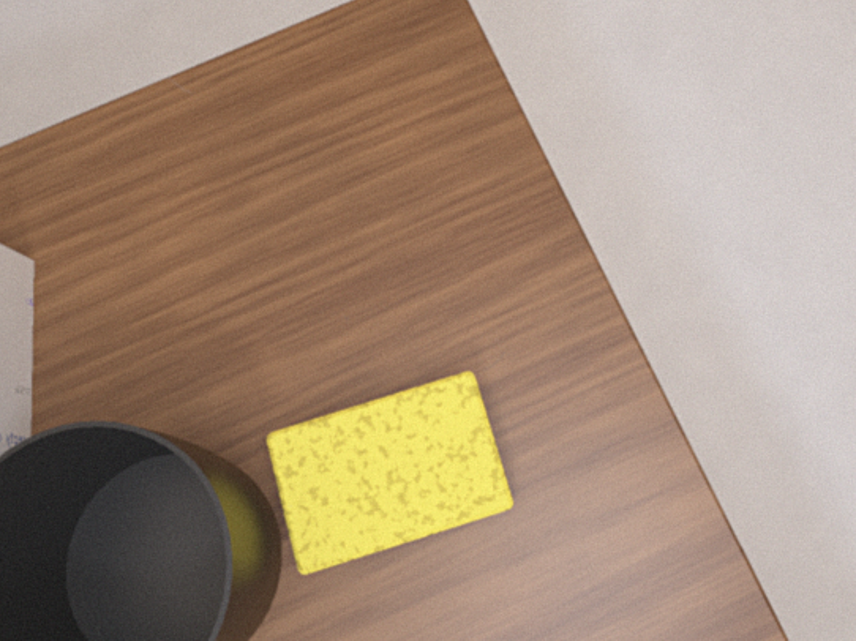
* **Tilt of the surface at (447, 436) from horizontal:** 0 degrees
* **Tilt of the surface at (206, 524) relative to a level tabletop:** 0 degrees
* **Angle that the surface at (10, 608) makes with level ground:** 87 degrees
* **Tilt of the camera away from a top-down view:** 13 degrees
